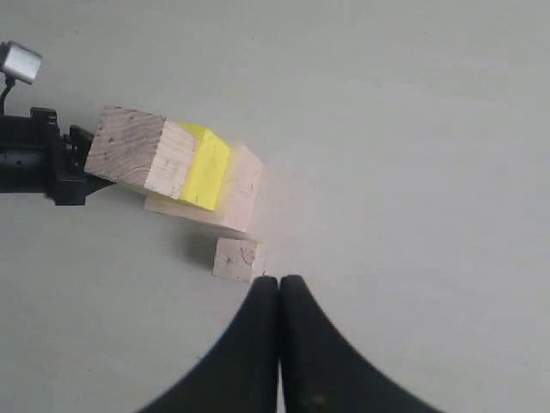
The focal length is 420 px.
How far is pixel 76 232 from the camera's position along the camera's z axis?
19.89 inches

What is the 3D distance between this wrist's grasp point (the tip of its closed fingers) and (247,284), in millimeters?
329

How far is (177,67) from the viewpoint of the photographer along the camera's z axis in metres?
0.514

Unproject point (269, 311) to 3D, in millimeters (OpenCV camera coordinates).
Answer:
(-1, 27, 95)

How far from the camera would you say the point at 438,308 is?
39.1 centimetres

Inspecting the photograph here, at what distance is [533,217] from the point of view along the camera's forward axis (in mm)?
386

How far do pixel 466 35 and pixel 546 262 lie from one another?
232mm

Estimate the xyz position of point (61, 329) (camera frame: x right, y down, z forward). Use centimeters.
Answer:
(-24.1, 15.9, 48.5)

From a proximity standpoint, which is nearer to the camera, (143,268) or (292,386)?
(292,386)

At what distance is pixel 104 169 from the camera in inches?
11.33

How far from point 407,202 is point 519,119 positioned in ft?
0.425

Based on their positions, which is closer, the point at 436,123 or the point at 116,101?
the point at 436,123

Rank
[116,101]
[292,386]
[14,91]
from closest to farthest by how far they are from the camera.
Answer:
[292,386]
[116,101]
[14,91]

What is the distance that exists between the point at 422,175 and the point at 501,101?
0.102m

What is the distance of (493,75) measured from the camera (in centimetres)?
42.0

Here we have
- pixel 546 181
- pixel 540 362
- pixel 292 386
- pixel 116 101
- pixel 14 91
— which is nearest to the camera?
pixel 292 386

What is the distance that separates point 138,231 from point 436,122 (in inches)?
13.45

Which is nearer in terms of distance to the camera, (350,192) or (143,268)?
(350,192)

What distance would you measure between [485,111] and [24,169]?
41.9cm

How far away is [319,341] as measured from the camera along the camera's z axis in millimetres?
83

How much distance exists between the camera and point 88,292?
0.486 m

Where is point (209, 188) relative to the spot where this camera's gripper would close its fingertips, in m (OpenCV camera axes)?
(-0.058, -0.035, 0.250)

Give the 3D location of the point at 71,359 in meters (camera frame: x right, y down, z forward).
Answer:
(-0.224, 0.188, 0.475)

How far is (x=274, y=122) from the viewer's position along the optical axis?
0.468 m

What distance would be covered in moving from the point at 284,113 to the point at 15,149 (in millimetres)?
258

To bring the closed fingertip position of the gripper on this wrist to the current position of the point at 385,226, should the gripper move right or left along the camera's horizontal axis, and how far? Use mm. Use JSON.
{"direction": "right", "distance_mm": 108}

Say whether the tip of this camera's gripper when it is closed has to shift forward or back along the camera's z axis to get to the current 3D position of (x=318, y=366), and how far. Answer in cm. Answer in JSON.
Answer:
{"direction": "back", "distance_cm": 4.6}
